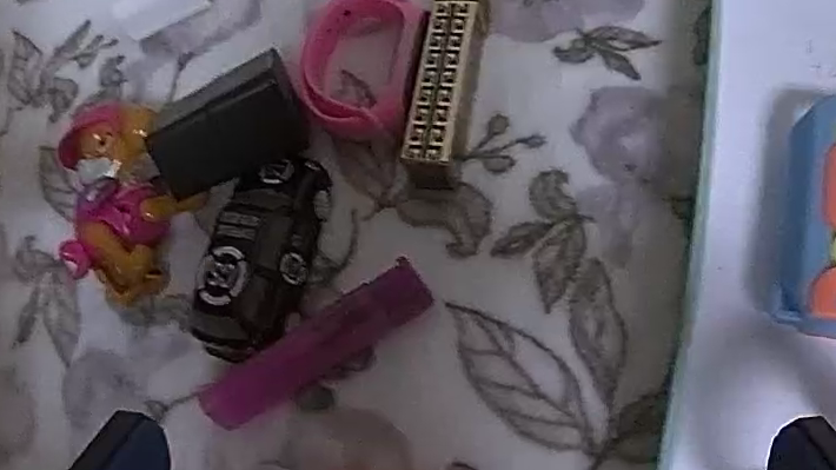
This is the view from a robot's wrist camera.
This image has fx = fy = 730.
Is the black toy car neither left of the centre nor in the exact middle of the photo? no
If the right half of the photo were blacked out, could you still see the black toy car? yes
